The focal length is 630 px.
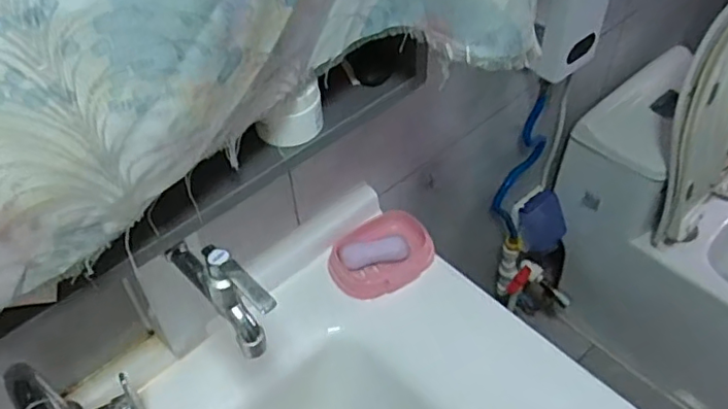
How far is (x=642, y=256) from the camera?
4.234ft

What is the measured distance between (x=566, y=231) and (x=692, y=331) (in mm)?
315

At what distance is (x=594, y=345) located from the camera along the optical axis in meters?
1.519

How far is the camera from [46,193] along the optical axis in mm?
345

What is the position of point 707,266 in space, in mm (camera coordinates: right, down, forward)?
(683, 122, 1281)

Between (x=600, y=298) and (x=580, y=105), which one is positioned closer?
(x=580, y=105)

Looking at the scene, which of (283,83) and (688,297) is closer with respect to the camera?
(283,83)

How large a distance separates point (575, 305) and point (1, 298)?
1355mm

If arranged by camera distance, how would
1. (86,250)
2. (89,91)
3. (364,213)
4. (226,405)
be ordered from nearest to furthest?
(89,91), (86,250), (226,405), (364,213)

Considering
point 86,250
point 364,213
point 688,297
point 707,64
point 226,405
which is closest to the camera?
point 86,250

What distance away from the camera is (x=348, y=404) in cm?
76.9

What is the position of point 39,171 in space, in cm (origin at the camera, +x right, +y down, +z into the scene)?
(-17.8, -1.8, 33.5)

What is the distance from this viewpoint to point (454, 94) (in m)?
0.917

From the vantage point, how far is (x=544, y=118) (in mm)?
1157

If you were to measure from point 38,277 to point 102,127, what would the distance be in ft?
0.358

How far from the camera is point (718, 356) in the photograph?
1331 millimetres

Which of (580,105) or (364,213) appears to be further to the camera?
(580,105)

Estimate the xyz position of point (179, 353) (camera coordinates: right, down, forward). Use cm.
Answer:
(-20.8, 16.8, 70.2)

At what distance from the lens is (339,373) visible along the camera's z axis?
76.0 centimetres

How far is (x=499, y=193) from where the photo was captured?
1185mm

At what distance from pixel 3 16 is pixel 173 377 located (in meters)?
0.500

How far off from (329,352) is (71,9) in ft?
1.767

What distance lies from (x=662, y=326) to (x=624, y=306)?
83mm
